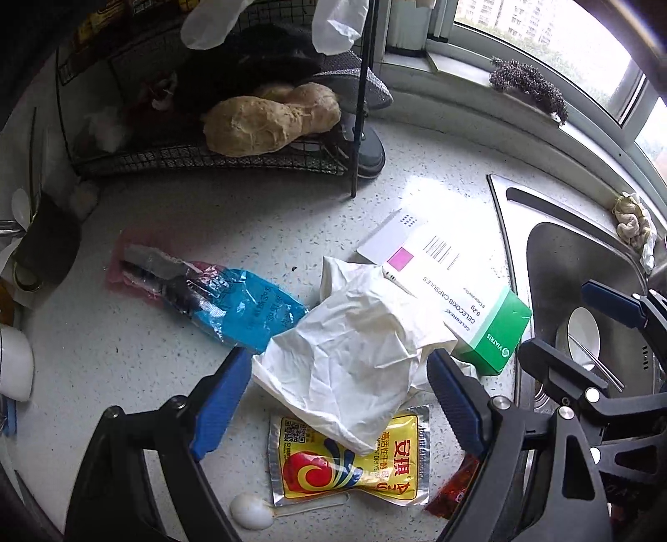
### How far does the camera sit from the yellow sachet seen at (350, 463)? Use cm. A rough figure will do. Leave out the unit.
12

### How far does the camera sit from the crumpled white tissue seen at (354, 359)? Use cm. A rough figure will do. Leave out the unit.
12

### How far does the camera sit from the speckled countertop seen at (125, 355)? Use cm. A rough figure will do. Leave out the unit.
15

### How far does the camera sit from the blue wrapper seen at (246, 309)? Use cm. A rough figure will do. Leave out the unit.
16

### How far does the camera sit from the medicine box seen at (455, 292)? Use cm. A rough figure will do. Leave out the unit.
15

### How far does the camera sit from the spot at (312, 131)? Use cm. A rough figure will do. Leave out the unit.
16

